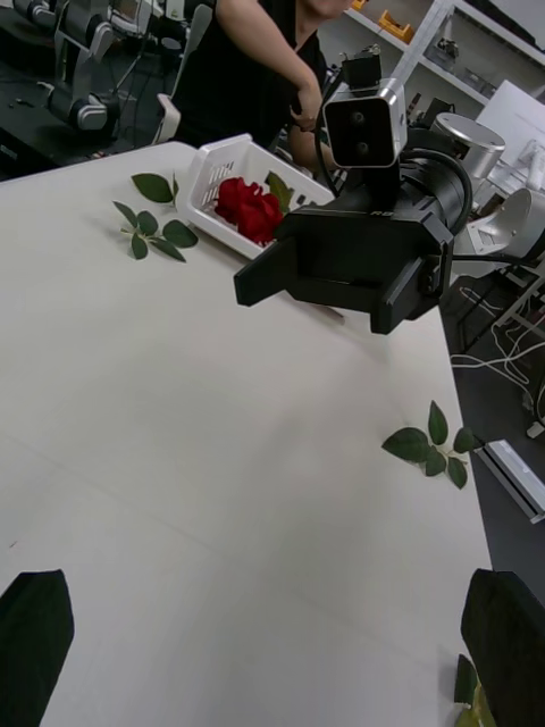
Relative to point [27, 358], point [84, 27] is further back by 1489 mm.
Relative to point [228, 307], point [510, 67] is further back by 3949 mm.
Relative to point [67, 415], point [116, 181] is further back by 360 mm.
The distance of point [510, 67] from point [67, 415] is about 5854 mm.
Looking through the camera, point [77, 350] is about 423 mm away.
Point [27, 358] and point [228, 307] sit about 278 mm from each other.
